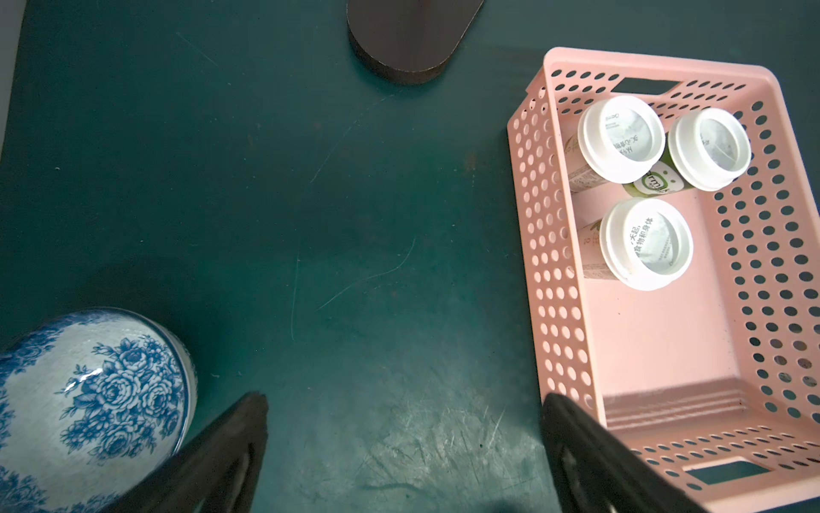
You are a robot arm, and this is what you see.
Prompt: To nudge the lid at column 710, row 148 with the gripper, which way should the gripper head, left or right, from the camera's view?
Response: right

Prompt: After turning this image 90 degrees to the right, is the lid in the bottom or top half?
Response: bottom

